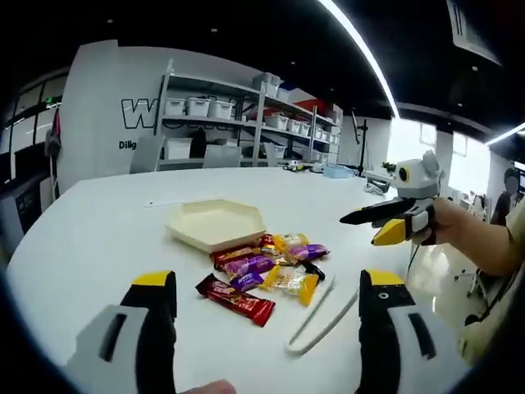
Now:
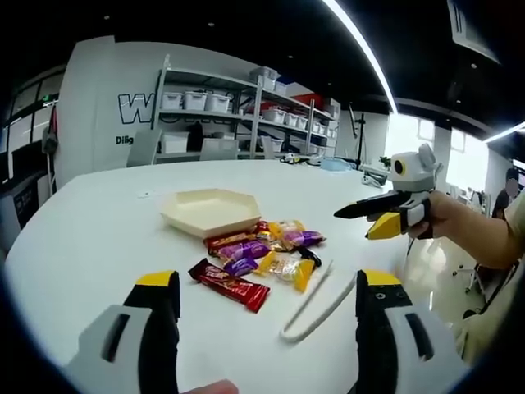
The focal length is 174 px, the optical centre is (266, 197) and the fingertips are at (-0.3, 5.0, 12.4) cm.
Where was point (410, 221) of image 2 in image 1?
[414, 227]
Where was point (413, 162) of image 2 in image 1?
[417, 169]
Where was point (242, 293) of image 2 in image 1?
[248, 308]
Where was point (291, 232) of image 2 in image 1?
[295, 246]
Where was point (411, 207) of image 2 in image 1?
[415, 213]
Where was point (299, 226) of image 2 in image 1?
[303, 239]
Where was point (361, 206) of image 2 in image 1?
[366, 212]
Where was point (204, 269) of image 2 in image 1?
[211, 285]
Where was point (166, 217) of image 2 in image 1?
[171, 229]
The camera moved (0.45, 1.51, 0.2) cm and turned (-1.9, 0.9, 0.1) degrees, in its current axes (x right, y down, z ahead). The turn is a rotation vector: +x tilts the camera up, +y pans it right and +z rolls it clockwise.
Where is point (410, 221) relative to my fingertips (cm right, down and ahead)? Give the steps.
In image 1: (414, 227)
Lens distortion: too large to triangulate
Depth ≈ 16.3 cm
Right of the camera ≈ 18.4 cm
Down from the camera ≈ 3.1 cm
From the fingertips = (right, down, depth) − fingertips = (18.4, 3.1, 16.3) − (-0.3, 5.0, 12.4) = (18.7, -1.9, 3.9) cm
Would closing now pinch that exact spot? no
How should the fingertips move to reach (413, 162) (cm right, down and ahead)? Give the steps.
In image 1: (417, 169)
Lens distortion: too large to triangulate
Depth ≈ 18.8 cm
Right of the camera ≈ 22.1 cm
Down from the camera ≈ -5.3 cm
From the fingertips = (right, down, depth) − fingertips = (22.1, -5.3, 18.8) − (-0.3, 5.0, 12.4) = (22.4, -10.3, 6.4) cm
Would closing now pinch that exact spot? no
